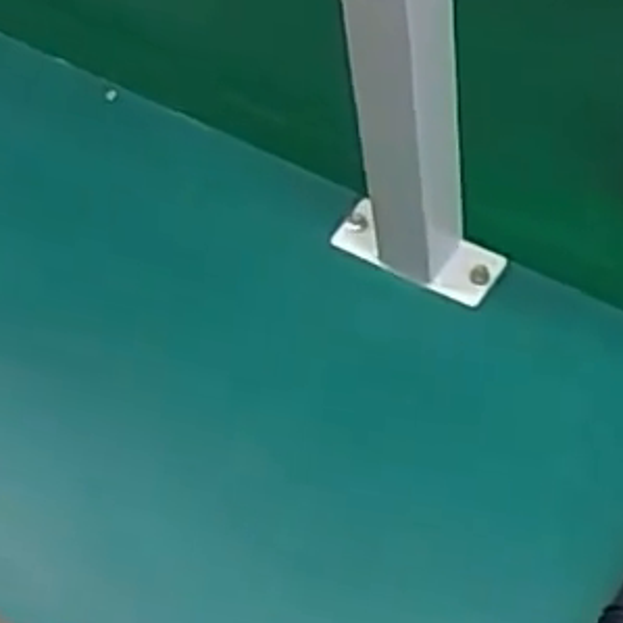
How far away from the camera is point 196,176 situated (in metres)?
0.787

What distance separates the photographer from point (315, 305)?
73.8 centimetres

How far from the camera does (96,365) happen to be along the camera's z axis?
749 millimetres

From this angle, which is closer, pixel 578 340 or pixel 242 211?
pixel 578 340

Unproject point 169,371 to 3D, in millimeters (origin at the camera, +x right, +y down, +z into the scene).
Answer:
(-84, 36, 740)

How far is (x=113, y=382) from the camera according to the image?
0.741m

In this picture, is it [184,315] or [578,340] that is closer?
[578,340]

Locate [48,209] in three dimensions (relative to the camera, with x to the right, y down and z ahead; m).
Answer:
(-0.167, -0.065, 0.801)

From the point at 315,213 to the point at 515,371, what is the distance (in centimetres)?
15.9

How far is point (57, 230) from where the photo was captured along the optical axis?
2.601ft

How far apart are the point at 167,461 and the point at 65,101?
11.23 inches

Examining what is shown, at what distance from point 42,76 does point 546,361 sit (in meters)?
0.416

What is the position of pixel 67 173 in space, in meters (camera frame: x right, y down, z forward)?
(-0.157, -0.088, 0.813)

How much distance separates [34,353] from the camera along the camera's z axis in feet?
2.487

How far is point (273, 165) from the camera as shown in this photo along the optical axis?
781mm

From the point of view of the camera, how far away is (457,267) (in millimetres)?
715

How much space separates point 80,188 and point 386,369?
239 millimetres

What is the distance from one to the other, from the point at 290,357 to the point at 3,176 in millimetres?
239

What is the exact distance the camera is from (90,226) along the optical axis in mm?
789

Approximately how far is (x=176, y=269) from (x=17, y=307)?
0.333ft
